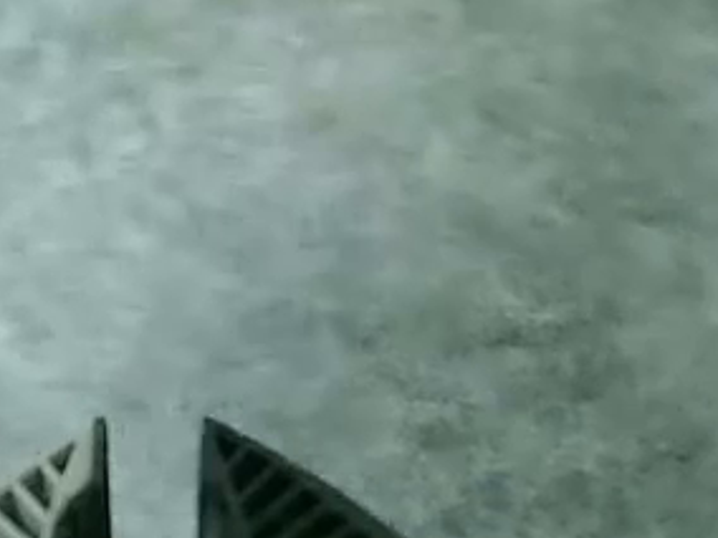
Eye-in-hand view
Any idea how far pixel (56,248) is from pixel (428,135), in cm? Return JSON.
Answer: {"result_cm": 6}
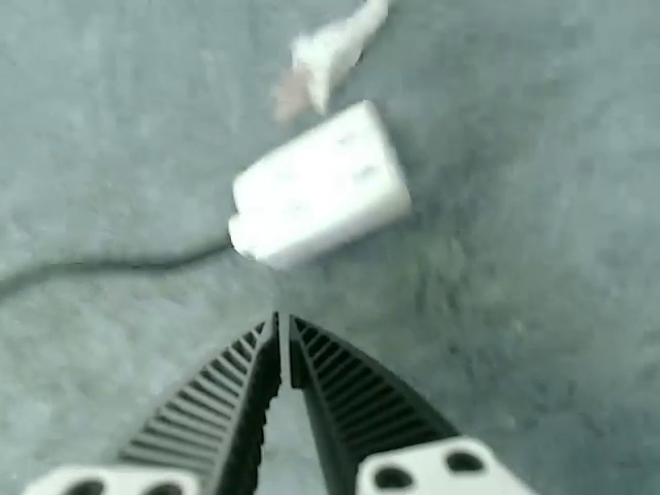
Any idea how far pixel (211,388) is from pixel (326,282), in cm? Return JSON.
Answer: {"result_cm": 7}
